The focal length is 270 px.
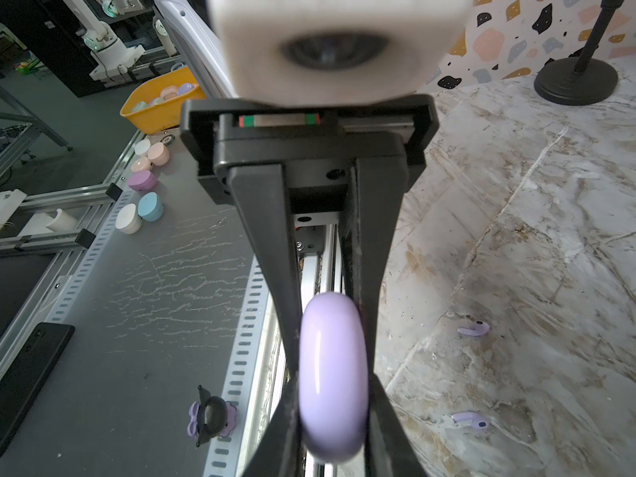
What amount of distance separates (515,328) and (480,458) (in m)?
0.13

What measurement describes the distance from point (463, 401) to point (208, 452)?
28.8 centimetres

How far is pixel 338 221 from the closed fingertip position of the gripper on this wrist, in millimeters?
83

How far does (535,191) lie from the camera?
14.40 inches

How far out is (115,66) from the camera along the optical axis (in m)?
0.97

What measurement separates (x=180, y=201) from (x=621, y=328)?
687 millimetres

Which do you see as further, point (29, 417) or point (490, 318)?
point (29, 417)

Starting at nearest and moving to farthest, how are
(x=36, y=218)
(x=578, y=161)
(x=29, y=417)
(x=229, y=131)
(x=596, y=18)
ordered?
(x=229, y=131) < (x=578, y=161) < (x=29, y=417) < (x=596, y=18) < (x=36, y=218)

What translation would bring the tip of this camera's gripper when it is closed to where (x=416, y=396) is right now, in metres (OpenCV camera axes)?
(0.103, 0.111, 0.191)

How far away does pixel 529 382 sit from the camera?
0.26m

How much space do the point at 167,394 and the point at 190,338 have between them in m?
0.07

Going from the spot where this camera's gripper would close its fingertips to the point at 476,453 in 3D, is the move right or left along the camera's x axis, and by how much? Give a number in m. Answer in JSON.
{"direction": "right", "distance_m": 0.148}

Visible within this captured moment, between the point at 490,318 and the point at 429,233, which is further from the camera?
the point at 429,233

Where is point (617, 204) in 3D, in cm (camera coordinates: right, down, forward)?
(39.3, -4.2, 32.6)

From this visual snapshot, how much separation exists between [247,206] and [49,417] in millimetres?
517

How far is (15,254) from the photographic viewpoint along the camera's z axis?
611mm

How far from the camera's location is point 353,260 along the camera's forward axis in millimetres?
102

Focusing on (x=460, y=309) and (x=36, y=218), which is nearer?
(x=460, y=309)

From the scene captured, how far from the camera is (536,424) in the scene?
0.812 ft

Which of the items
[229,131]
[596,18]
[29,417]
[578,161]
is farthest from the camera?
[596,18]

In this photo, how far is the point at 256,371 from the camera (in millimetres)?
344

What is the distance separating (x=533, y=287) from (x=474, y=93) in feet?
1.24

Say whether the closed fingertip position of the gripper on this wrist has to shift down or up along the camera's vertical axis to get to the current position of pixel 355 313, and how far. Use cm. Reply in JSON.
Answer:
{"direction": "up", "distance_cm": 2.7}

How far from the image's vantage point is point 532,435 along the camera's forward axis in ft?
0.80

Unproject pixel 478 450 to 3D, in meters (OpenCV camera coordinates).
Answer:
(0.156, 0.192, 0.250)

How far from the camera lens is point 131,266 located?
0.50 meters

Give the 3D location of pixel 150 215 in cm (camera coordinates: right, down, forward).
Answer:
(-32.0, -4.2, 53.3)
